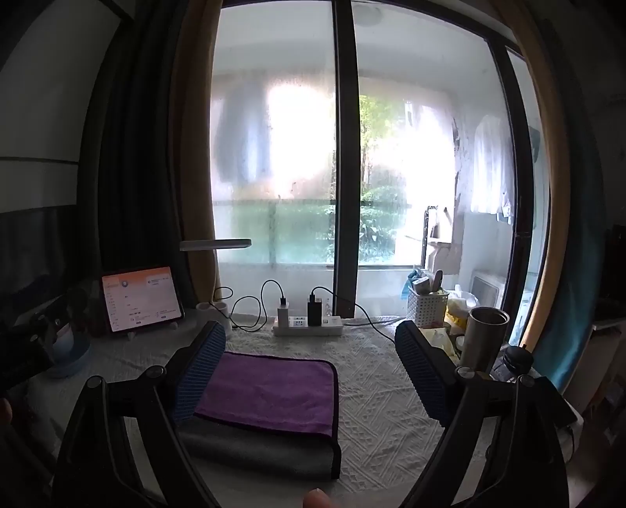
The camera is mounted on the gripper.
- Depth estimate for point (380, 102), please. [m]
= 0.687
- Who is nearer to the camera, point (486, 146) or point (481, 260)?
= point (486, 146)
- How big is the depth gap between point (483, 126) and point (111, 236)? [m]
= 0.127
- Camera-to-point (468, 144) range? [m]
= 0.728
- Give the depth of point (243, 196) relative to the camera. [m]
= 0.767
